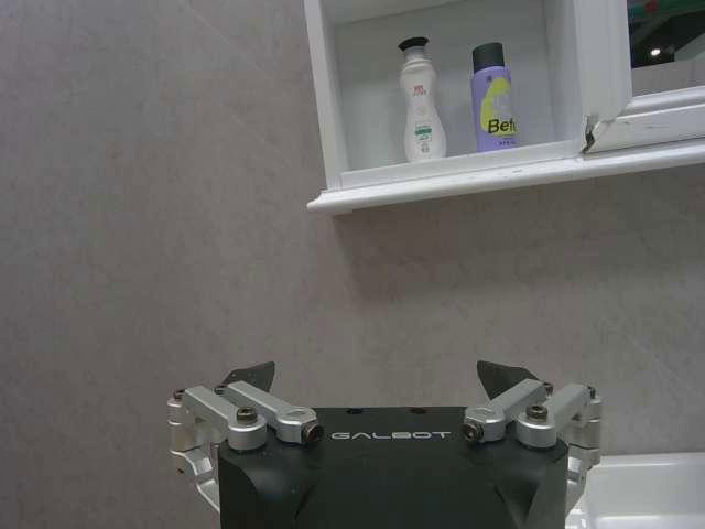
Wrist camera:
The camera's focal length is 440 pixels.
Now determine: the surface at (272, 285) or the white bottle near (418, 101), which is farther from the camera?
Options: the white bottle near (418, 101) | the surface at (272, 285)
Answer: the surface at (272, 285)
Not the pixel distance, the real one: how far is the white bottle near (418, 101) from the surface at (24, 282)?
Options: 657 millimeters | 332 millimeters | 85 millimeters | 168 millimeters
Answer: 657 millimeters
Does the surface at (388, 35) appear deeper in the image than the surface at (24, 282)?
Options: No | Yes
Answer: No
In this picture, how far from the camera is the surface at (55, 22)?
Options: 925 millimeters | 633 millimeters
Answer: 633 millimeters
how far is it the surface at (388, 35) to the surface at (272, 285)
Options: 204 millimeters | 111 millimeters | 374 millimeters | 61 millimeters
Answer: 374 millimeters
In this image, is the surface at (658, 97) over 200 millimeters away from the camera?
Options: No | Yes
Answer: Yes
